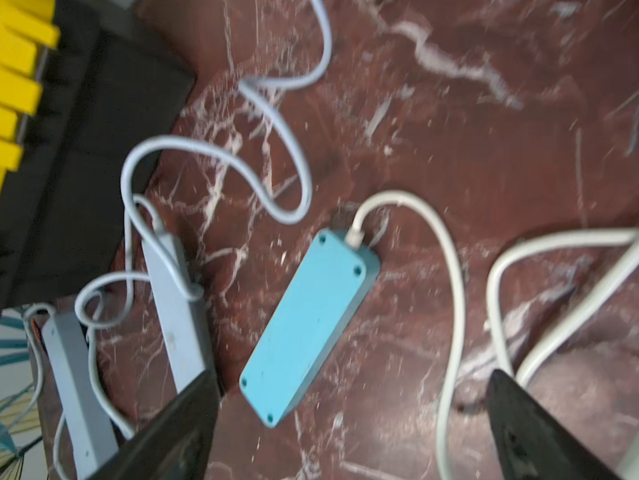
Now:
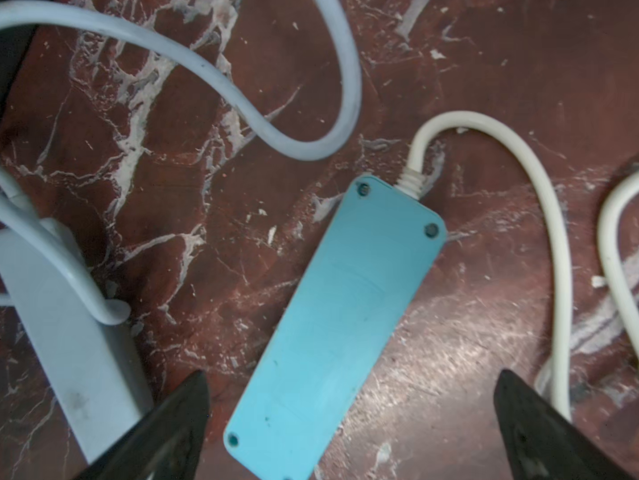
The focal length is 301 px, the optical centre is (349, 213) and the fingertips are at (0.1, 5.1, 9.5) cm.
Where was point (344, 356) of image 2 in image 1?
[304, 347]
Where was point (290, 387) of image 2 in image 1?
[275, 357]
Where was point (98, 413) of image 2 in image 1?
[180, 347]
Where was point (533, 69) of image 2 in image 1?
[450, 164]
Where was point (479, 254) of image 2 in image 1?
[407, 291]
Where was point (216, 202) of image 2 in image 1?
[255, 232]
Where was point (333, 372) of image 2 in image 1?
[297, 355]
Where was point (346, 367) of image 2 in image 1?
[305, 354]
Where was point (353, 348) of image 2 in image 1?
[310, 343]
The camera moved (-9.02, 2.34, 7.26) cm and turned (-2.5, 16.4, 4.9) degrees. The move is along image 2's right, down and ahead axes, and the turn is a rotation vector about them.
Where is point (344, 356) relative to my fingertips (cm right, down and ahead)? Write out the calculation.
Match in image 1: (304, 347)
Lens distortion: small
Without the rotation = (304, 347) rotated by (2.5, -16.4, -4.9) degrees = (224, 349)
Parallax in x = 224 - 344 = -120 px
Pixels from centre = 224 - 349 = -125 px
Depth = (focal length × move right - pixels from centre × move ahead) / parallax = (301 × (-9.02) - (-125) × 7.26) / (-120) = (-2715.02 - (-907.5)) / (-120) = -1807.52 / (-120) = 15.1 cm
Right of the camera ≈ -0.2 cm
Down from the camera ≈ 6.7 cm
From the fingertips = (right, down, depth) - fingertips = (-0.2, 6.7, 15.1) - (0.1, 5.1, 9.5) = (-0.3, 1.6, 5.6) cm
Is that point where the fingertips would close? no
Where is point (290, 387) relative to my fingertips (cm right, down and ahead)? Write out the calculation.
Match in image 1: (275, 357)
Lens distortion: small
Without the rotation = (275, 357) rotated by (2.5, -16.4, -4.9) degrees = (191, 367)
Parallax in x = 191 - 290 = -99 px
Pixels from centre = 191 - 349 = -158 px
Depth = (focal length × move right - pixels from centre × move ahead) / parallax = (301 × (-9.02) - (-158) × 7.26) / (-99) = (-2715.02 - (-1147.08)) / (-99) = -1567.94 / (-99) = 15.8 cm
Right of the camera ≈ -3.1 cm
Down from the camera ≈ 8.5 cm
From the fingertips = (right, down, depth) - fingertips = (-3.1, 8.5, 15.8) - (0.1, 5.1, 9.5) = (-3.2, 3.4, 6.3) cm
Is that point where the fingertips would close? no
